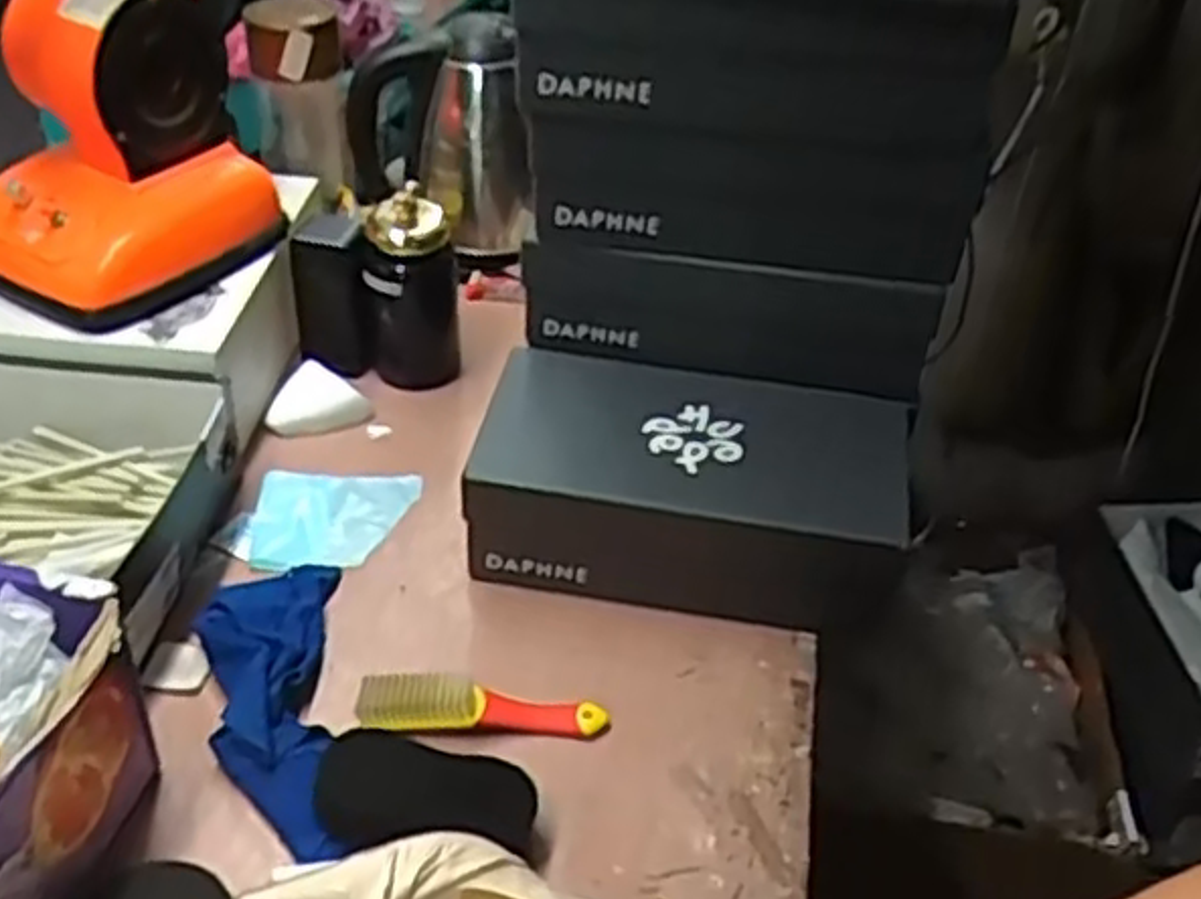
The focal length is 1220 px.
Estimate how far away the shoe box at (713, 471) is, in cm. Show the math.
Edge pixels: (466, 459), (908, 527)
Real size across the view ~ 32.6 cm
Apparent size = sqrt((908 - 466)**2 + (527 - 459)**2) = 447 px
Distance = focal length * real size / apparent size = 1220 * 32.6 / 447 = 89.0 cm
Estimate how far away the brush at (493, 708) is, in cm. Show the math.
Edge pixels: (356, 701), (607, 711)
Real size across the view ~ 16.0 cm
Apparent size = sqrt((607 - 356)**2 + (711 - 701)**2) = 251 px
Distance = focal length * real size / apparent size = 1220 * 16.0 / 251 = 77.8 cm
